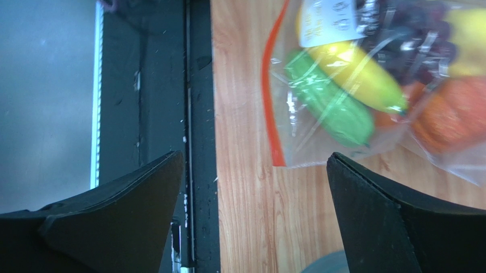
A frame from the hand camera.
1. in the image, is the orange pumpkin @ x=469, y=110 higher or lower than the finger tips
higher
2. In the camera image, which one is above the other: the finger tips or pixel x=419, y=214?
the finger tips
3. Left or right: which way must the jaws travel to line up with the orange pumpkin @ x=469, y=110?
right
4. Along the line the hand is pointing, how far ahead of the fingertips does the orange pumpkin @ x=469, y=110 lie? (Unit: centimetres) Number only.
6.7
